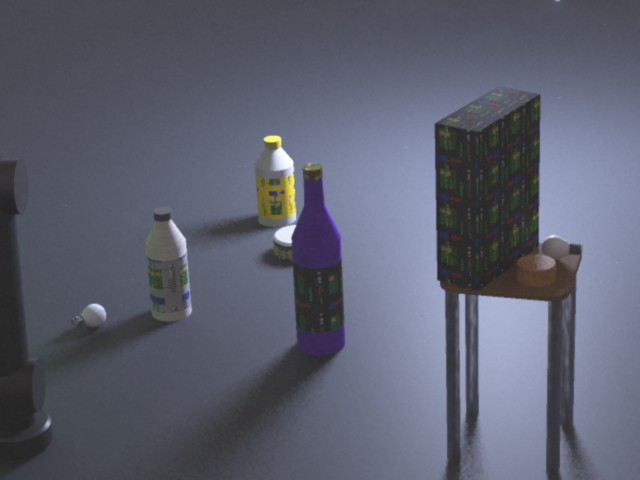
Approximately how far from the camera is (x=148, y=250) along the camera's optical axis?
2.698 m

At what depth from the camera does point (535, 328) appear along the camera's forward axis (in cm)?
265.9

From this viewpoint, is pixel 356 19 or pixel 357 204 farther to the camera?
pixel 356 19

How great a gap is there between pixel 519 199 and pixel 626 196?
951 mm

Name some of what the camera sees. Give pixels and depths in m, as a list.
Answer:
- cylinder (536, 270): 2.174 m

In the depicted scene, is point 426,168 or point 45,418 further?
point 426,168

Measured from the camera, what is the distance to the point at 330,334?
259.8cm

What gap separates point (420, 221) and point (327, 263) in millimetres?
539

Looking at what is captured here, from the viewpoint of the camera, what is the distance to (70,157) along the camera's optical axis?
11.215 feet

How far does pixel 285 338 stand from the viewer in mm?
2665

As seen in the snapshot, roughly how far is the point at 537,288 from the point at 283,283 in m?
0.750

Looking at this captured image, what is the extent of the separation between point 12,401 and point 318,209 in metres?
0.540

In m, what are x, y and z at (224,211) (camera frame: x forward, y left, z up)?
(3.134, 0.178, 0.053)

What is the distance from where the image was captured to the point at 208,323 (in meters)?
2.724

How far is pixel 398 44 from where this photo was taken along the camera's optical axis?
157.13 inches

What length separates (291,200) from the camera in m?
3.056

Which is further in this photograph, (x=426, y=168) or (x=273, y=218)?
(x=426, y=168)

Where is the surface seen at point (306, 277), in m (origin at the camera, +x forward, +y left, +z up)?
(2.557, 0.021, -0.057)
